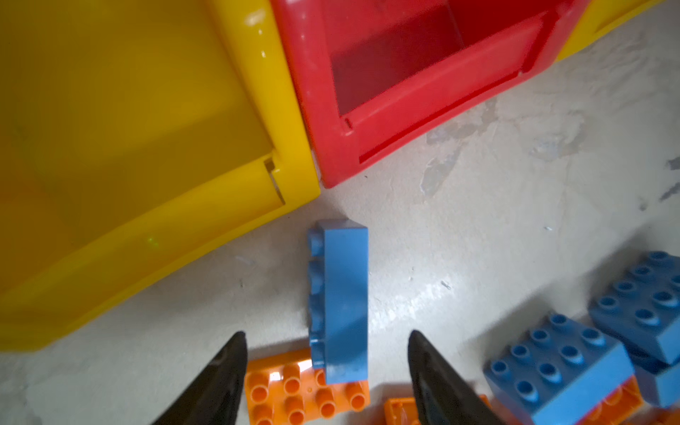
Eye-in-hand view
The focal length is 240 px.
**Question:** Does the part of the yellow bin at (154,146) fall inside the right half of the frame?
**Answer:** No.

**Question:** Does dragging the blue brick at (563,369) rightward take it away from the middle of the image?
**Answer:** Yes.

